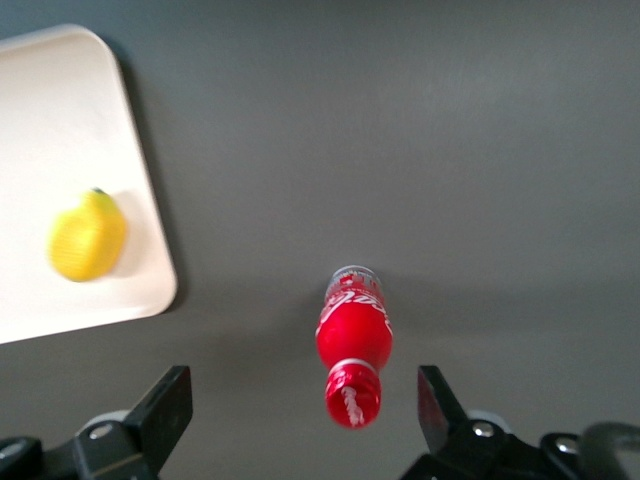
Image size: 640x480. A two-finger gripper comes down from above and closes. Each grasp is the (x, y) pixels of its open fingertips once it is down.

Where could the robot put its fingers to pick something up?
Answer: [[304, 373], [397, 369]]

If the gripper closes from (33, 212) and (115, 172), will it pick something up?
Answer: No

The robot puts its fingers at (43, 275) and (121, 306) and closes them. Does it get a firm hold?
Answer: No

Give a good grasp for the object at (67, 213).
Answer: [[60, 202], [141, 230]]

